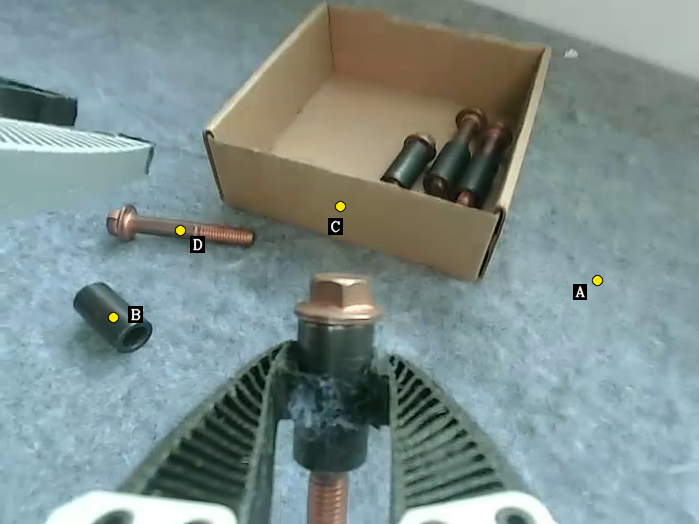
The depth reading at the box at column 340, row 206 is 0.247 meters.
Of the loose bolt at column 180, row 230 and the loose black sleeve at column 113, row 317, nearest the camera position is the loose black sleeve.
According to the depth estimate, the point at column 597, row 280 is 0.256 meters from the camera.
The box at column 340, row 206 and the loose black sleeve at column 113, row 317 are 0.116 meters apart.
